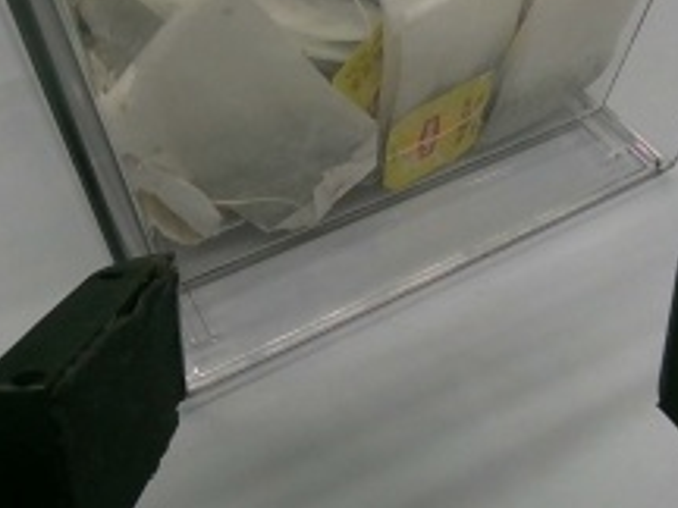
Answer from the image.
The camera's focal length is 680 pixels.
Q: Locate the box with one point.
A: x=353, y=86
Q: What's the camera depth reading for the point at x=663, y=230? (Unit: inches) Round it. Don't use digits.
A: Seven inches
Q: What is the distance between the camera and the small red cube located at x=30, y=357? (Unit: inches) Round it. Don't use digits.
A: Not visible
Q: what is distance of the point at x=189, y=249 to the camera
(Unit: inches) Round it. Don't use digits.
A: Seven inches
